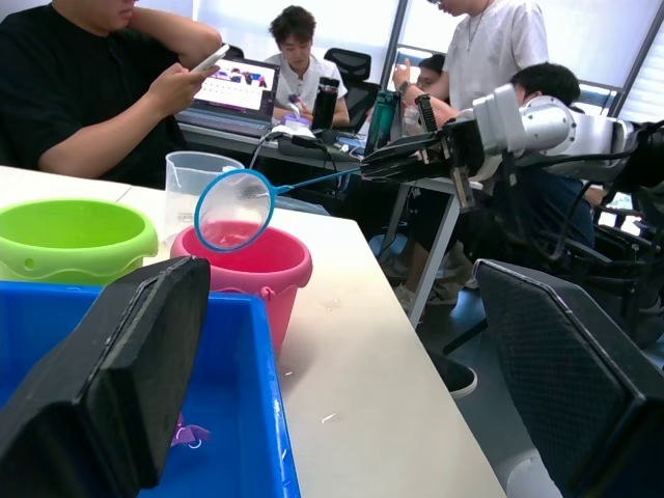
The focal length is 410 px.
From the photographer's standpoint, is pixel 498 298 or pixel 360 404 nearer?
pixel 498 298

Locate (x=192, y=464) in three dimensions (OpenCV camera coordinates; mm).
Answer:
(-80, 128, 240)

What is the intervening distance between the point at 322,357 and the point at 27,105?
2.774 feet

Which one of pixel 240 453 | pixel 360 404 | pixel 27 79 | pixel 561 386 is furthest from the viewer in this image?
pixel 27 79

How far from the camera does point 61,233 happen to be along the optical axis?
1.206ft

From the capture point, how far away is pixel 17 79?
823 millimetres

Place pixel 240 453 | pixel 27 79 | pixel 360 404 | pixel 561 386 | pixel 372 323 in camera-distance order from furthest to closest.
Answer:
pixel 27 79
pixel 372 323
pixel 360 404
pixel 240 453
pixel 561 386

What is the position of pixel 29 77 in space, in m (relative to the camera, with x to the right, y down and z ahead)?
(-0.608, -0.348, 0.831)

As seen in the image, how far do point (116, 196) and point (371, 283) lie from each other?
0.458m

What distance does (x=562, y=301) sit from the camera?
7.1 centimetres

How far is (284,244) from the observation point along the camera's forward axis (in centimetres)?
39.9

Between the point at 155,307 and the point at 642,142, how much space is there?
458mm

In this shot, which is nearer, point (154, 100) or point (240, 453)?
point (240, 453)

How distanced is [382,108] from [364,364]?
1.060 m

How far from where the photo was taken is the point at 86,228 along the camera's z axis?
37.8cm

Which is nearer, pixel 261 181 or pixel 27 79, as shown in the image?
pixel 261 181

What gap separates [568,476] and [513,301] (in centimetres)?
3.2

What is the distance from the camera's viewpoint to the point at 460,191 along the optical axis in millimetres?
379

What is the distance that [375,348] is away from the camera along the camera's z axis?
424 millimetres

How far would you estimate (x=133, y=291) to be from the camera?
7.2cm

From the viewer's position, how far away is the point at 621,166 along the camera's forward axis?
386 mm

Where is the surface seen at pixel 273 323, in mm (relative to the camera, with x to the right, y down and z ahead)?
(-44, 61, 330)

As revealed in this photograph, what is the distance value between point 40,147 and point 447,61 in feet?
4.176
